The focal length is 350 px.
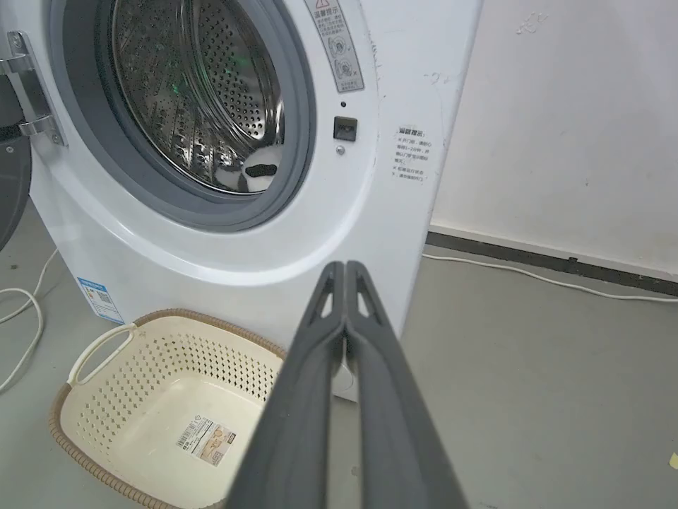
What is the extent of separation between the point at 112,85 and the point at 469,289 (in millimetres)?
835

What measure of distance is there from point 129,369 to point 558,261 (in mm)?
983

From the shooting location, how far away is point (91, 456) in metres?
0.44

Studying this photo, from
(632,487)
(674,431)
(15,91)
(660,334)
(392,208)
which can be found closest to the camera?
(392,208)

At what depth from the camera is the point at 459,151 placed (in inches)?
33.05

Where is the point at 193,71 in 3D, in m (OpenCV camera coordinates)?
(-0.259, -0.324, 0.638)

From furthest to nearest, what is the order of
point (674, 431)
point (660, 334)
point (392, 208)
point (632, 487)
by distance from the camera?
1. point (660, 334)
2. point (674, 431)
3. point (632, 487)
4. point (392, 208)

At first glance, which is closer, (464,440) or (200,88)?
(464,440)

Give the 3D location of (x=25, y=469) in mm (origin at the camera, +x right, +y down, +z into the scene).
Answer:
(-517, 352, 525)

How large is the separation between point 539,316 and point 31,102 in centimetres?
103.2

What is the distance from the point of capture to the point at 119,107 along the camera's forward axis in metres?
0.53

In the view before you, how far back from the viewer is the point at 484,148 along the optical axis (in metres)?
0.82

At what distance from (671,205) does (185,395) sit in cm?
109.6

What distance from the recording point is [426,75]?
0.31 m

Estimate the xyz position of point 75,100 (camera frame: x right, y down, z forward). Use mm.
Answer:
(-346, -202, 463)

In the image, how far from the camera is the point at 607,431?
60.8cm

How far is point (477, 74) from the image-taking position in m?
0.74

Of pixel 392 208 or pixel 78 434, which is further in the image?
pixel 78 434

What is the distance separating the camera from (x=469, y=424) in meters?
0.62

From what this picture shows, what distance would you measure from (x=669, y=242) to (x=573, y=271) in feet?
0.67

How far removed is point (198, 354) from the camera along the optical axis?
0.62 meters

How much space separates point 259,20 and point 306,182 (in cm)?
16.0

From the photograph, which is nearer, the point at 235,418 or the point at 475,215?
the point at 235,418
